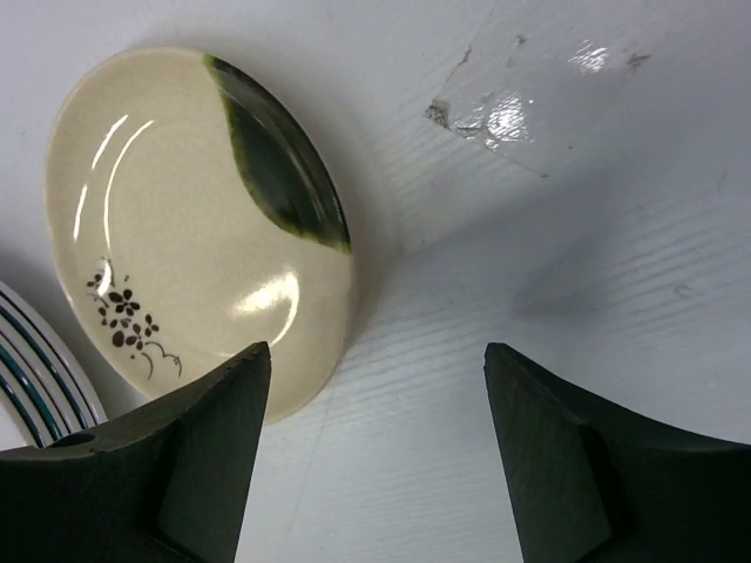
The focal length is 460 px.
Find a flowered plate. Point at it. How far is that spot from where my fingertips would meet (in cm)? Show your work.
Where the fingertips would meet: pixel (375, 357), depth ~ 14.9 cm
Flowered plate: pixel (200, 235), depth ~ 19.5 cm
Ahead = object depth - fingertip depth = 19.5 - 14.9 = 4.6 cm
Right of the fingertips ~ -7.5 cm
Down from the fingertips ~ -4.4 cm
Distance = sqrt(ahead**2 + right**2 + down**2) = sqrt(4.6**2 + (-7.5)**2 + (-4.4)**2) = 9.8 cm
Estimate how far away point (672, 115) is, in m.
0.128
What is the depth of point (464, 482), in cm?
19.1
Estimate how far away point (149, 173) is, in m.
0.193
